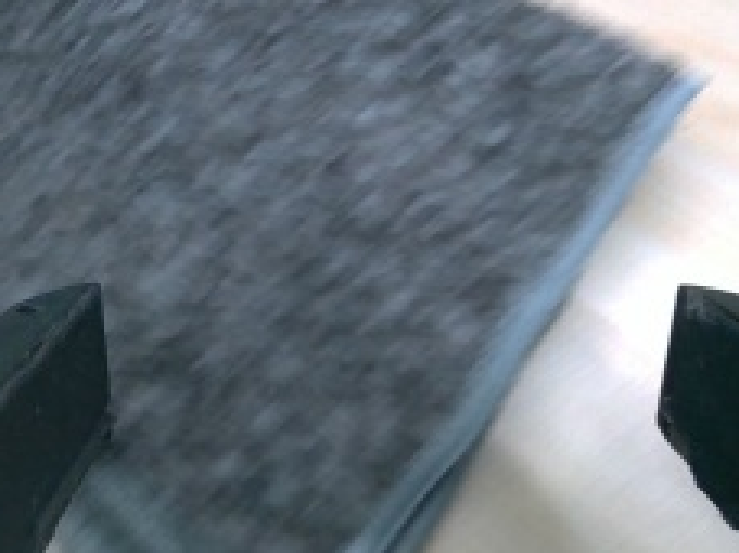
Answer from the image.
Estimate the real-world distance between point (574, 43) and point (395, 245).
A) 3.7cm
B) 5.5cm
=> B
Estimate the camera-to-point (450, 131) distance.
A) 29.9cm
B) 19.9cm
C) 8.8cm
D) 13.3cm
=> D
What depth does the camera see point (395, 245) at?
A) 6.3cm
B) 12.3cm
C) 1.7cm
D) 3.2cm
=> B
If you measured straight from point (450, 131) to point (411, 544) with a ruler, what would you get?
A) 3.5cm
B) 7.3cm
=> B
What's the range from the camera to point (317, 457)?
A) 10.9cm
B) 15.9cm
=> A
